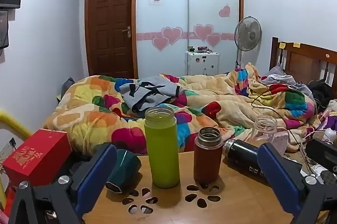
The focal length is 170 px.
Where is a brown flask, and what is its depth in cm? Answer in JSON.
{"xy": [207, 154], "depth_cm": 32.2}
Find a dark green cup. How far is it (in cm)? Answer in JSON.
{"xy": [122, 172], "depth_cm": 30.9}
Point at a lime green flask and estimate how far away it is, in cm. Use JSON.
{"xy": [161, 146], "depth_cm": 30.1}
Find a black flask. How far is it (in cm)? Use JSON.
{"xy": [245, 160], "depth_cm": 37.2}
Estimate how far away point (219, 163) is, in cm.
34.5
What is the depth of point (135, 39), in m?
2.074
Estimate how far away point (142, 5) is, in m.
1.936
